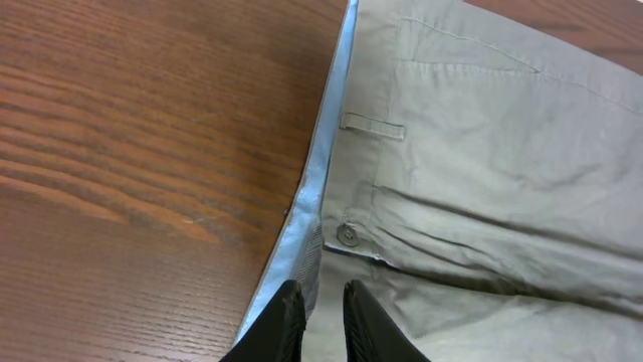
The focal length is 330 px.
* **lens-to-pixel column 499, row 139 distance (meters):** 0.28
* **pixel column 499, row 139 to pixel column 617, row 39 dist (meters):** 0.20
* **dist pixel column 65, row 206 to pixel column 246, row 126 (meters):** 0.12
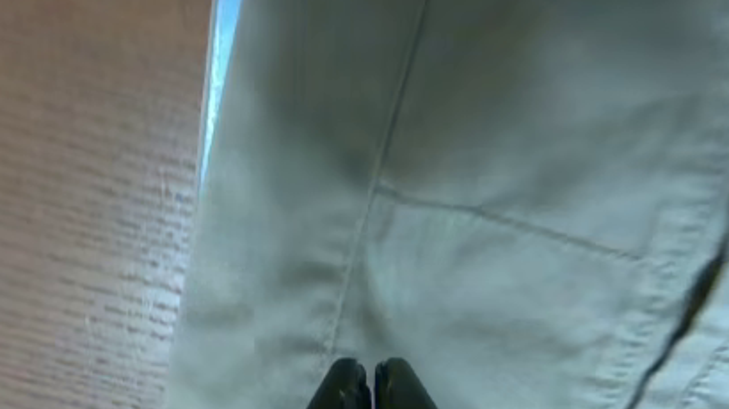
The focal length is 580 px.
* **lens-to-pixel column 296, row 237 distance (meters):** 0.14
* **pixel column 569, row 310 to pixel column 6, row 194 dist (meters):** 0.15
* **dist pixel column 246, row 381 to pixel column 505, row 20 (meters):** 0.11
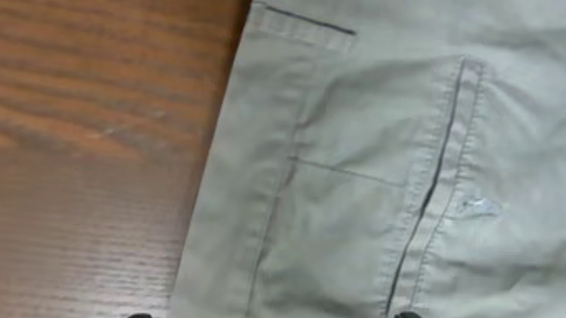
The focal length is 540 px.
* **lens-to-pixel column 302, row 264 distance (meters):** 0.28
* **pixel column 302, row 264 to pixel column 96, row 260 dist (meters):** 0.10
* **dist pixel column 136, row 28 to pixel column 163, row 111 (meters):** 0.04
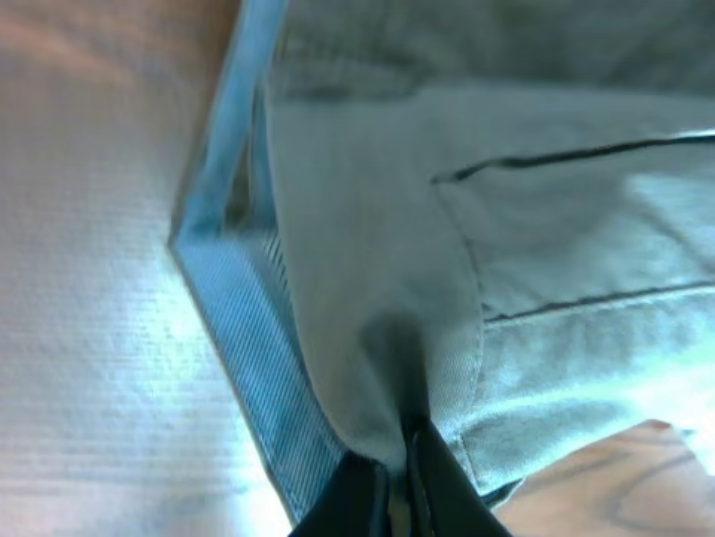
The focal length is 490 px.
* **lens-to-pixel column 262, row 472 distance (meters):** 0.25
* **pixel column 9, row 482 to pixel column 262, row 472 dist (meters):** 0.11
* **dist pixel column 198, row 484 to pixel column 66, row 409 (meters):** 0.07
